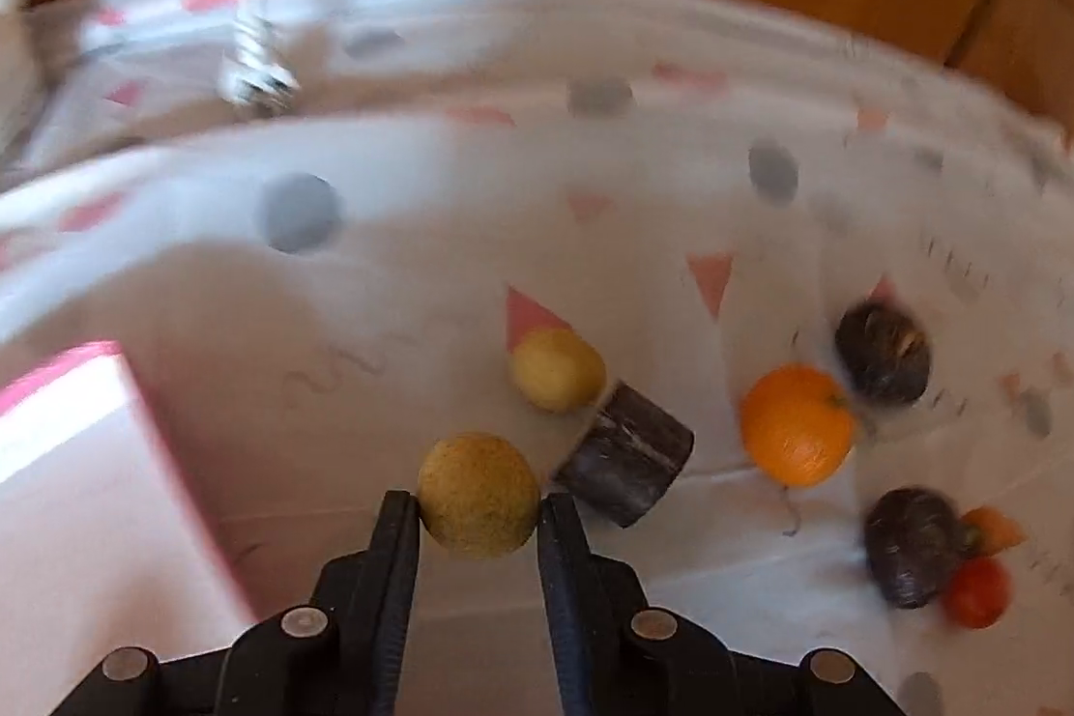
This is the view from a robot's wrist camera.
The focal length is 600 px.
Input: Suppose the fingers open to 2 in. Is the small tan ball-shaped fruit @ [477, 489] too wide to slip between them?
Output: no
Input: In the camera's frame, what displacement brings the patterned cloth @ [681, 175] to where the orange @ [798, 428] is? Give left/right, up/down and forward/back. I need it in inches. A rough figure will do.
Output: 0 in to the right, 4 in down, 3 in back
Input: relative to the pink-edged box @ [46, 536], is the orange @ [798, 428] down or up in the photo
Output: up
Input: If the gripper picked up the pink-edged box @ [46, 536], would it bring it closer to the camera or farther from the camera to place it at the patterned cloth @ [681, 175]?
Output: farther
